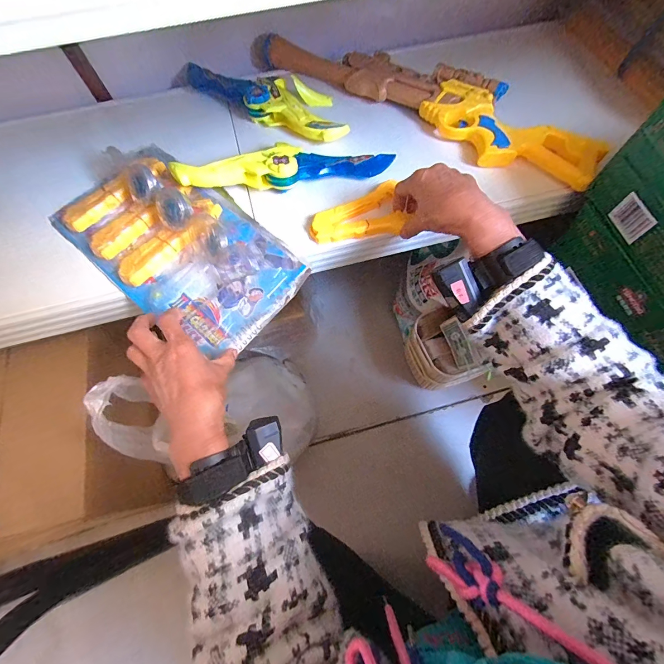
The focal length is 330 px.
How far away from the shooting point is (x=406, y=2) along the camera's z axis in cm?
55.0

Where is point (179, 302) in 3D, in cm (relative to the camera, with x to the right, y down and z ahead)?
(-18.8, -3.7, 40.9)

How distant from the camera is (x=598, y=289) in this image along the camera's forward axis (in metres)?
0.450

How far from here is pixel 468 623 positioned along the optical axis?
0.232 m

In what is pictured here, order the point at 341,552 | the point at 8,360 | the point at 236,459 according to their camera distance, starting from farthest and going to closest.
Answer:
the point at 8,360 → the point at 341,552 → the point at 236,459

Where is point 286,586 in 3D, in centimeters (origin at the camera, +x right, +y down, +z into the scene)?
(-3.6, 19.9, 25.8)

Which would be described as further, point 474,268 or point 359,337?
point 359,337

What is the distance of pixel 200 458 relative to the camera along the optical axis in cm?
28.2

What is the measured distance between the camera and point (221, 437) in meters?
0.295

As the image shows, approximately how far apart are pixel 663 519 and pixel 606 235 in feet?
1.168

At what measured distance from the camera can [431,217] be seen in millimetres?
356

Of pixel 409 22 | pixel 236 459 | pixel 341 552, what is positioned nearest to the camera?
pixel 236 459

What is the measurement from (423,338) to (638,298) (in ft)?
0.985

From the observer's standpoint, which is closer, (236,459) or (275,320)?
(236,459)

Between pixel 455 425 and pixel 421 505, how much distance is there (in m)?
0.168

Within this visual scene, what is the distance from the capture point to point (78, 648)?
1.776 feet

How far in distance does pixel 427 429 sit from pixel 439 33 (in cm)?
73.2

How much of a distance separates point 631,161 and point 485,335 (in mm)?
270

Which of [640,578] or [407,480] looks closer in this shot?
[640,578]

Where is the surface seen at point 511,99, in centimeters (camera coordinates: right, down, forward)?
(34.4, -44.7, 63.5)

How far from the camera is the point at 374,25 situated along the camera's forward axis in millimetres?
579

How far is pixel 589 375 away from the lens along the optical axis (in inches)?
11.17

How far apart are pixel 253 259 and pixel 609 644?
1.405ft
